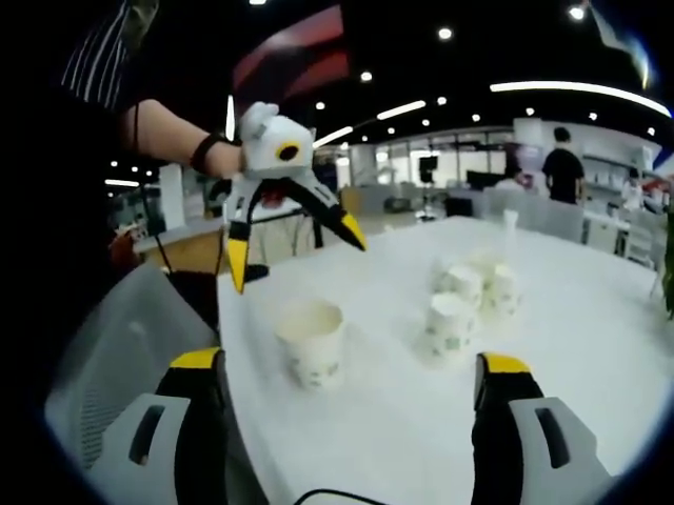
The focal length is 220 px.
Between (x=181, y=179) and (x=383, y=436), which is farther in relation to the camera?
(x=181, y=179)

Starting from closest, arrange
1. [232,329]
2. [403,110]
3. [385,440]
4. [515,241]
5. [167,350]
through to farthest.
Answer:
[385,440], [167,350], [232,329], [515,241], [403,110]

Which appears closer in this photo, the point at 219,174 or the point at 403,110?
the point at 219,174

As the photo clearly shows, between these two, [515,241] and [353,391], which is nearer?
[353,391]

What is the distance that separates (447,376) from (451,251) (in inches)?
18.61

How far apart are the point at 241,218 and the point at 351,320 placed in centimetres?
23.8

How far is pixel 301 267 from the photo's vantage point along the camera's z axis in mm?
598

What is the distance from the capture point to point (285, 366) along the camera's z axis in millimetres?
261

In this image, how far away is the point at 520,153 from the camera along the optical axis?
6.632 ft

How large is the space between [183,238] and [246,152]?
1.816m

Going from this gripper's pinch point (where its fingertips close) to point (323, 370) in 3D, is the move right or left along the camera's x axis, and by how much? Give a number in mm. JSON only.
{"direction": "left", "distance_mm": 36}

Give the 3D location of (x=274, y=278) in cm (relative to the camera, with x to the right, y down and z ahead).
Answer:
(-18.8, 5.6, 54.1)

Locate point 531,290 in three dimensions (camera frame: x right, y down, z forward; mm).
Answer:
(389, 75, 356)

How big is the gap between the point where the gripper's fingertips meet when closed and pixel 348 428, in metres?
0.124

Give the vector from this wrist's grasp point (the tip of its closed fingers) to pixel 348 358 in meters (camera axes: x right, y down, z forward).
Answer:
(-0.012, 0.080, 0.147)

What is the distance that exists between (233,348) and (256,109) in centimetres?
32.7

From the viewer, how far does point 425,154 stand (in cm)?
494.4

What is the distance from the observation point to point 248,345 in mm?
300

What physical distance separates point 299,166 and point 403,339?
26.9 centimetres

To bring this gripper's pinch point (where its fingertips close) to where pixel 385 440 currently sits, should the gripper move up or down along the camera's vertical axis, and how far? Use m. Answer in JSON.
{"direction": "down", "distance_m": 0.118}

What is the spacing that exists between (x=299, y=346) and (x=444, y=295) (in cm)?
17.4

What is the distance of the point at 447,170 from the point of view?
4.753 metres

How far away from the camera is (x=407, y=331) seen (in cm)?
31.3

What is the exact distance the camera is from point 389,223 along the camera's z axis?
15.023 ft

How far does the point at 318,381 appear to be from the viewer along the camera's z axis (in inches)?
8.16

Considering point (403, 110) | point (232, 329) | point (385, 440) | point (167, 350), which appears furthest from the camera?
point (403, 110)

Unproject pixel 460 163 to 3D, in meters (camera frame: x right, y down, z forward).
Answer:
(2.655, -2.198, 4.511)
